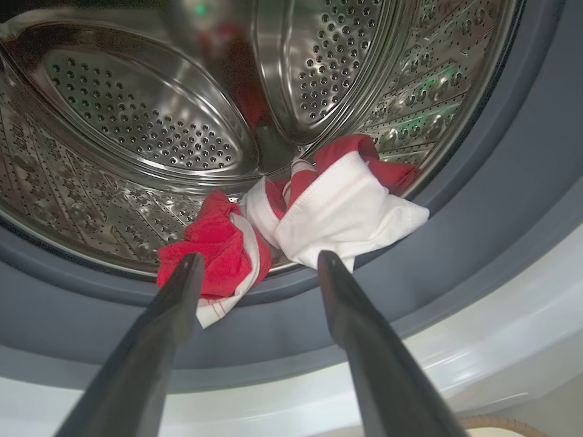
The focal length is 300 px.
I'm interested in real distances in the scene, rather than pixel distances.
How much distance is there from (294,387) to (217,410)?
0.061m

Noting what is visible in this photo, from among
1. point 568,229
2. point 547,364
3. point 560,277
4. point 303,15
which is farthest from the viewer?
point 303,15

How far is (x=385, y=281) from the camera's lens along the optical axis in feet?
0.687

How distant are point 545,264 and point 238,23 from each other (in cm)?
33.9

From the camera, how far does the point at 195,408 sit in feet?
0.692

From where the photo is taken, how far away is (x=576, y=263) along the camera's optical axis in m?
0.171

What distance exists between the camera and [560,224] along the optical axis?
0.443 ft

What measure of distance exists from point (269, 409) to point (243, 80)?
0.348m

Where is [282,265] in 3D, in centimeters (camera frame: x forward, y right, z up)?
(24.4, -0.8, -3.9)

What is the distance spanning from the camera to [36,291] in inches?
7.03

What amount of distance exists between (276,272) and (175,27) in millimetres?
283

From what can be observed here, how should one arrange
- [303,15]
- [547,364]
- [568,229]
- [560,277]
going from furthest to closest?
[303,15] → [547,364] → [560,277] → [568,229]

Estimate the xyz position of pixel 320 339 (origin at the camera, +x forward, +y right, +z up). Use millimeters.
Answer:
(213, 20, -85)

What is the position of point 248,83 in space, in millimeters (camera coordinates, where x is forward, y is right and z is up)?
(360, -54, 168)

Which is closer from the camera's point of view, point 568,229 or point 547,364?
point 568,229

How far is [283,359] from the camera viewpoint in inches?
8.21

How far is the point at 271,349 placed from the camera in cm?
21.5

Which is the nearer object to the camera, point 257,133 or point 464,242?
point 464,242

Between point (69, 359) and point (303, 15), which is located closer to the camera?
point (69, 359)

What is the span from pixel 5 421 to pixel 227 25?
15.10 inches

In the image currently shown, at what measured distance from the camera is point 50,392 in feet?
0.513

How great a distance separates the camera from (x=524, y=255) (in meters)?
0.146

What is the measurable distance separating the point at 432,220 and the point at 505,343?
10.6 cm
